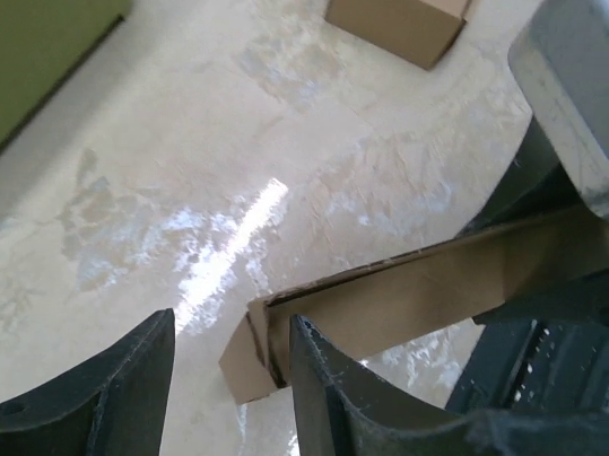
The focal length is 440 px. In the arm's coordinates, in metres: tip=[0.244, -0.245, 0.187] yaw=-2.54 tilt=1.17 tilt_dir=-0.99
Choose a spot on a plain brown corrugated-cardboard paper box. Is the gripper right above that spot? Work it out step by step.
Plain brown corrugated-cardboard paper box: at (411, 15)
Where the gripper would land: (225, 359)
Gap right in the picture: about 0.148 m
Gap up in the picture: about 0.277 m
Picture right, in the arm's axes = (cos(yaw), sin(yaw)) = (cos(-2.54), sin(-2.54)) = (-0.824, -0.566)
Picture up, in the arm's axes = (-sin(yaw), cos(yaw)) = (0.566, -0.824)
Move = gap right * picture right + gap up * picture up = 0.148 * (-0.824, -0.566) + 0.277 * (0.566, -0.824) = (0.035, -0.312) m
Goal = tip + move = (0.244, -0.245) + (0.035, -0.312) = (0.279, -0.557) m
Length of the move = sqrt(0.035^2 + (-0.312)^2) = 0.314 m
Lined up (within 0.02 m)? 0.314 >= 0.02, so no
